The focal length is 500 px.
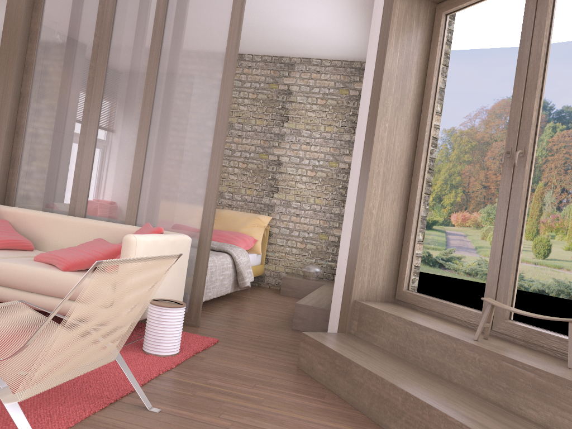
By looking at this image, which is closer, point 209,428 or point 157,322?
point 209,428

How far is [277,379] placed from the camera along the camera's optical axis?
3059mm

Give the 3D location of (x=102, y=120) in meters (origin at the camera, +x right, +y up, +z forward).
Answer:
(-1.64, 0.84, 4.44)

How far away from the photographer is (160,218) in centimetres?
422

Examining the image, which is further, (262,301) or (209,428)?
(262,301)

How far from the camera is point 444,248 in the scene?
3.36 m

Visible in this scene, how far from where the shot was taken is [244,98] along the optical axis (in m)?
7.08

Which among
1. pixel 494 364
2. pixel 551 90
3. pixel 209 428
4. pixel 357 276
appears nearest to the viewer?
pixel 209 428

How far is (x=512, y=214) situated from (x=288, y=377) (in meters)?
1.68

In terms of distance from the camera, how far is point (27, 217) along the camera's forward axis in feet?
13.8

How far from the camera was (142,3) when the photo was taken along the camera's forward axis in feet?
14.4

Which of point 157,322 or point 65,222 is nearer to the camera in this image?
point 157,322

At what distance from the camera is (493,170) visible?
121 inches

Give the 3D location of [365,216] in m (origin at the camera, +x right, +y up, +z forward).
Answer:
(0.57, -0.01, 3.57)

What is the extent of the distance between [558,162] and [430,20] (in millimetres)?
1607

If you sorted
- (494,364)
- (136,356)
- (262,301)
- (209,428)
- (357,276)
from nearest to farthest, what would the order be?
1. (209,428)
2. (494,364)
3. (136,356)
4. (357,276)
5. (262,301)

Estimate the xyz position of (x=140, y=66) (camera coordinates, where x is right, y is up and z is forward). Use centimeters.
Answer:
(-128, 131, 437)

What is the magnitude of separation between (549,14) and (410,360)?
2179 millimetres

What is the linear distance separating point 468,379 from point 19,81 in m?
4.55

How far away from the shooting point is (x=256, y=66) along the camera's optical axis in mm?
7056

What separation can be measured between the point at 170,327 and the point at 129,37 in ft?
8.84

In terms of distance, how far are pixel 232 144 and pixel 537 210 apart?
4934mm

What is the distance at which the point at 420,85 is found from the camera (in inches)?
147
